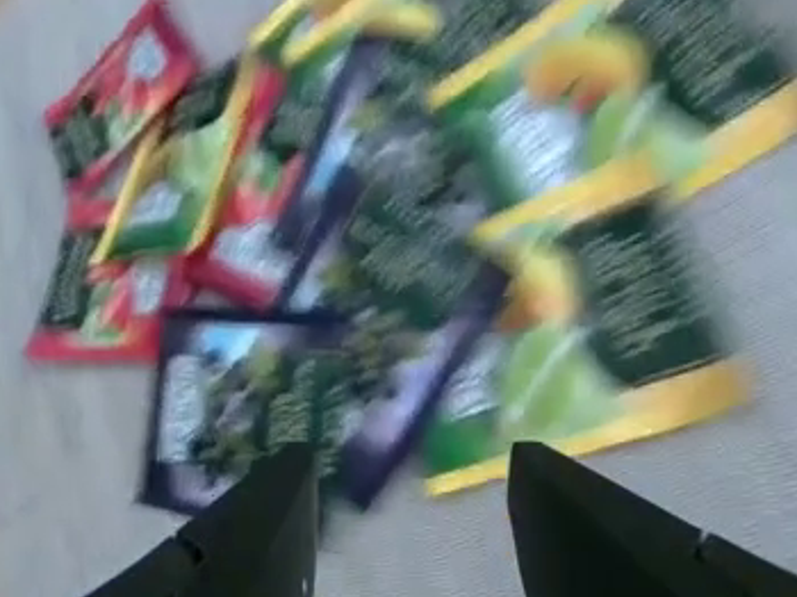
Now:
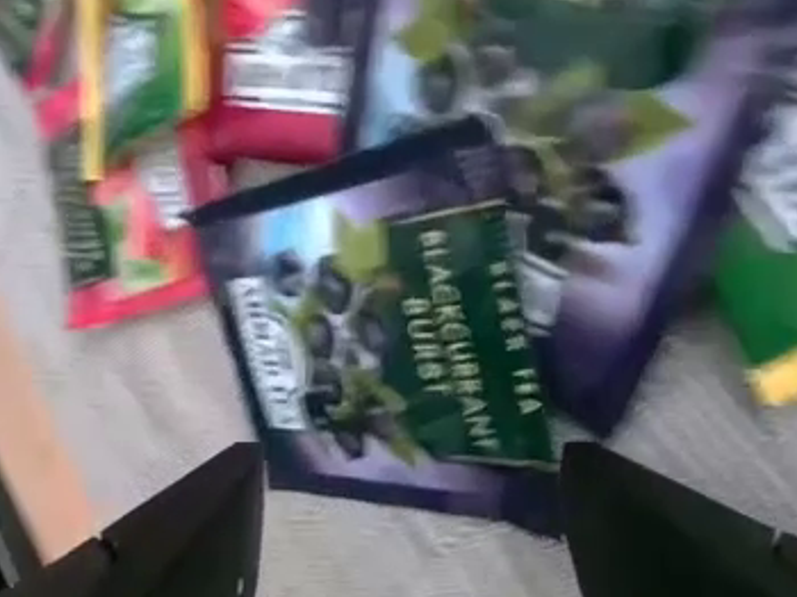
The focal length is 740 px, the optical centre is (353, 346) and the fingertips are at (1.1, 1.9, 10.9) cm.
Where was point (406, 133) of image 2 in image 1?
[311, 310]
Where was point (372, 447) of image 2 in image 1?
[220, 483]
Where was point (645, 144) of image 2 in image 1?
[415, 355]
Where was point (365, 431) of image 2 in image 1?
[219, 471]
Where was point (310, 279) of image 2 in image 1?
[226, 368]
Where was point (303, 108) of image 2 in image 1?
[259, 276]
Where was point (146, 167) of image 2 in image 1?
[143, 269]
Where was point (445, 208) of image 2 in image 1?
[318, 349]
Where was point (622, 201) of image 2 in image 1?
[400, 380]
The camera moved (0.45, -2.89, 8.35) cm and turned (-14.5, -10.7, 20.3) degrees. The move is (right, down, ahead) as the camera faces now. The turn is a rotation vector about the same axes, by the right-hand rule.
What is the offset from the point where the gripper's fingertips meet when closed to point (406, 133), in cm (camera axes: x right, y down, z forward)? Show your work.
Same point in image 1: (311, 310)
Lens distortion: small, but there's too little parallax to triangulate reliably
Depth ≈ 11.4 cm
Right of the camera = (x − centre x) × depth ÷ focal length = (406 − 353) × 11.4 ÷ 740 = 0.8 cm
Down from the camera = (y − centre y) × depth ÷ focal length = (133 − 346) × 11.4 ÷ 740 = -3.3 cm
Offset = (right, down, depth) − fingertips = (0.8, -3.3, 11.4) − (1.1, 1.9, 10.9) = (-0.3, -5.2, 0.5) cm
Would closing now pinch that exact spot? no
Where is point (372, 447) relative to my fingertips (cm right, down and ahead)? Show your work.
Same point in image 1: (220, 483)
Lens distortion: small
Without the rotation = (220, 483) rotated by (14.5, 10.7, -20.3) degrees = (380, 309)
Shift in y = 309 − 447 = -138 px
Pixels from centre = 309 − 346 = -37 px
Depth = (focal length × move down − pixels from centre × move ahead) ÷ shift = (740 × (-2.89) − (-37) × 8.35) ÷ (-138) = (-2138.6 − (-308.95)) ÷ (-138) = -1829.65 ÷ (-138) = 13.3 cm
Right of the camera = (x − centre x) × depth ÷ focal length = (372 − 353) × 13.3 ÷ 740 = 0.3 cm
Down from the camera = (y − centre y) × depth ÷ focal length = (447 − 346) × 13.3 ÷ 740 = 1.8 cm
Offset = (right, down, depth) − fingertips = (0.3, 1.8, 13.3) − (1.1, 1.9, 10.9) = (-0.8, -0.1, 2.4) cm
Would closing now pinch that exact spot? no
